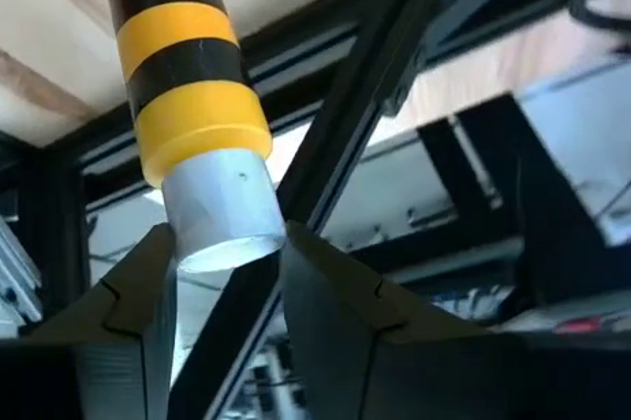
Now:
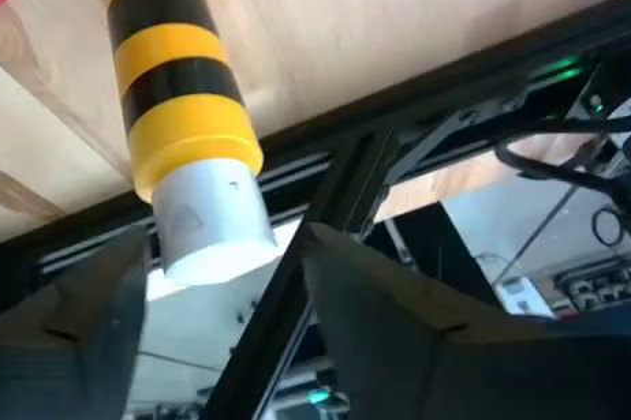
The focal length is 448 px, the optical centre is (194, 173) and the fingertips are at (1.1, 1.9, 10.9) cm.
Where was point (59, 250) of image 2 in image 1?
[94, 148]
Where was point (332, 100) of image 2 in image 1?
out of view
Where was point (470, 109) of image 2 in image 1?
out of view
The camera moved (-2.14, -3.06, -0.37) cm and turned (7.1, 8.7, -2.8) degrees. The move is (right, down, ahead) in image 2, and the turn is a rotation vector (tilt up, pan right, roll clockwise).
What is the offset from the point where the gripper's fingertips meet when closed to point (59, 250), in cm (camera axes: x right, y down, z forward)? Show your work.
Same point in image 1: (94, 148)
Lens distortion: small
Corrected for the turn = (94, 148) rotated by (-7.1, -8.7, 2.8) degrees = (19, 197)
Shift in y = 197 − 250 = -53 px
Pixels from centre = 197 − 173 = 24 px
Depth = (focal length × move down − pixels from centre × move ahead) / shift = (448 × (-3.06) − 24 × (-0.37)) / (-53) = (-1370.88 − (-8.88)) / (-53) = -1362 / (-53) = 25.7 cm
Right of the camera = (x − centre x) × depth / focal length = (59 − 194) × 25.7 / 448 = -7.7 cm
Down from the camera = (y − centre y) × depth / focal length = (250 − 173) × 25.7 / 448 = 4.4 cm
Offset = (right, down, depth) − fingertips = (-7.7, 4.4, 25.7) − (1.1, 1.9, 10.9) = (-8.8, 2.5, 14.8) cm
Would the fingertips close on that exact spot? no
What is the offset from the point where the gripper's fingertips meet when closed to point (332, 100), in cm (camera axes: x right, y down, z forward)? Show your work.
Same point in image 1: out of view, so can't triangulate
Depth by eye ≈ 22.1 cm
Right of the camera = (x − centre x) × depth / focal length = (332 − 194) × 22.1 / 448 = 6.8 cm
Down from the camera = (y − centre y) × depth / focal length = (100 − 173) × 22.1 / 448 = -3.6 cm
Offset = (right, down, depth) − fingertips = (6.8, -3.6, 22.1) − (1.1, 1.9, 10.9) = (5.7, -5.5, 11.2) cm
Would the fingertips close on that exact spot? no
